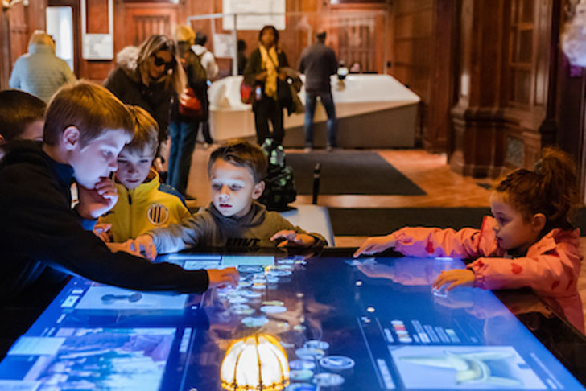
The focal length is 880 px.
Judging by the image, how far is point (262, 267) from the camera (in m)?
2.39

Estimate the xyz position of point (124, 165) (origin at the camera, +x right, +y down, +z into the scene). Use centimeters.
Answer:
(-56, -10, 291)

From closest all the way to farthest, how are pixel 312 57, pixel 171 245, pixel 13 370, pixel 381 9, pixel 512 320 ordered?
pixel 13 370
pixel 512 320
pixel 171 245
pixel 312 57
pixel 381 9

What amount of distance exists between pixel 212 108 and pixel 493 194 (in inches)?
419

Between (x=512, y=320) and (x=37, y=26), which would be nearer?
(x=512, y=320)

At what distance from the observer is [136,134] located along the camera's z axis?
285cm

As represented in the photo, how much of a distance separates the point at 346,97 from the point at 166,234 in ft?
35.5

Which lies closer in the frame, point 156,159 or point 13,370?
point 13,370

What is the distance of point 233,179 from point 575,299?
107 centimetres

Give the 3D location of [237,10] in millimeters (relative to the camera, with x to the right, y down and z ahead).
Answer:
(-998, -3284, 15768)

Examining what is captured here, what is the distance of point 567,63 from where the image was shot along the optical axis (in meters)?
8.02

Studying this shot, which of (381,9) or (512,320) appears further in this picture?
(381,9)

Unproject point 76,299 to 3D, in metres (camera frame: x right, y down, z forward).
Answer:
(-0.50, 0.24, 2.00)

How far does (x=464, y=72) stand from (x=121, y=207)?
25.2 feet

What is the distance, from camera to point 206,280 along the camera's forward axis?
78.8 inches

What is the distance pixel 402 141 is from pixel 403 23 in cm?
244

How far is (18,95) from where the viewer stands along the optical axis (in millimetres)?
2905

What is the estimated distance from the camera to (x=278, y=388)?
4.78 feet

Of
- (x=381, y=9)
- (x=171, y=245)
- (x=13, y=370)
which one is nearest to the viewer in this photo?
(x=13, y=370)

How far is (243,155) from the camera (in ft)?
9.12

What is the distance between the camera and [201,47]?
37.5ft

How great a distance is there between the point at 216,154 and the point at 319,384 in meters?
1.45

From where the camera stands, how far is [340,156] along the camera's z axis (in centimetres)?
1206
